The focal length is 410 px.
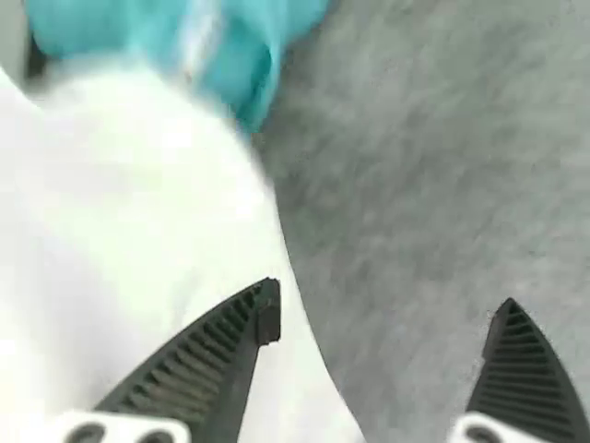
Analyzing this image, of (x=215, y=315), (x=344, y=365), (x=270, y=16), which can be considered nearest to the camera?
(x=215, y=315)

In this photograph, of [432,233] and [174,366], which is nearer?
[174,366]

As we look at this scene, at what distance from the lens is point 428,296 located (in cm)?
23.0

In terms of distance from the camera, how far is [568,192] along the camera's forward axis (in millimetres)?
223

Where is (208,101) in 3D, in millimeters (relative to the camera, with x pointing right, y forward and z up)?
(-45, 198, 58)

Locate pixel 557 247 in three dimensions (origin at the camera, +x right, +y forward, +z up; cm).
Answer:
(14.0, 23.0, -1.4)

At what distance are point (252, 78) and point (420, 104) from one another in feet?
0.275

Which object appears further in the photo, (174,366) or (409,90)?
(409,90)

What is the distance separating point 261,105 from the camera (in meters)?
0.201

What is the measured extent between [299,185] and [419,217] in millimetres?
66

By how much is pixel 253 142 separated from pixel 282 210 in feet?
0.122

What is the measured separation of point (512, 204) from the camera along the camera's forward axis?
8.75 inches

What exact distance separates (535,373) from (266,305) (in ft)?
0.212

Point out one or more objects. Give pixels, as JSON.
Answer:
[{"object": "white shirt", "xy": [139, 250]}, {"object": "teal shirt", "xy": [185, 38]}]

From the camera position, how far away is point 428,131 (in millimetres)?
210

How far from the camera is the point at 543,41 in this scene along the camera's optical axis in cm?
20.5

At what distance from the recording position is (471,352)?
0.239 meters

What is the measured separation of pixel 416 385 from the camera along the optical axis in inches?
9.48
